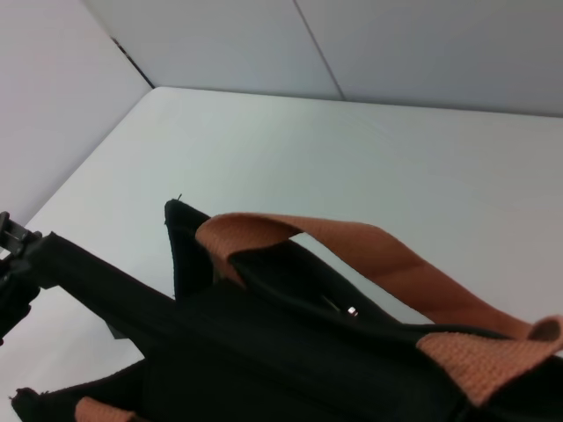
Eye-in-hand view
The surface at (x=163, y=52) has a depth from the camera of 80 cm.
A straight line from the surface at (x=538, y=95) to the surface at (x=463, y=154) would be 8 cm long.
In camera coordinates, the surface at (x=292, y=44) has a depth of 61 cm.
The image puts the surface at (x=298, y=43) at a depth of 60 cm.
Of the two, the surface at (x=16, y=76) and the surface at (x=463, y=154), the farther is the surface at (x=16, y=76).
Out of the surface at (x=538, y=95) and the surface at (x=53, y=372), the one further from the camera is the surface at (x=53, y=372).
